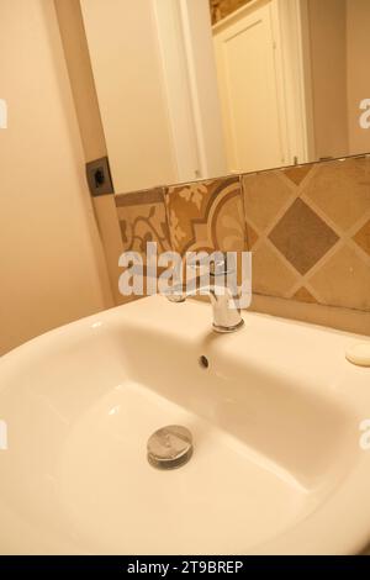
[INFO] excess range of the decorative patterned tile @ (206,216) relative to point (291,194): 14 cm
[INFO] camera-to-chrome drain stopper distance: 61 cm
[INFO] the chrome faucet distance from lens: 66 cm
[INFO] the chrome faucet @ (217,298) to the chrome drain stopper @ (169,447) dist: 24 cm
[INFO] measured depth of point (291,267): 64 cm
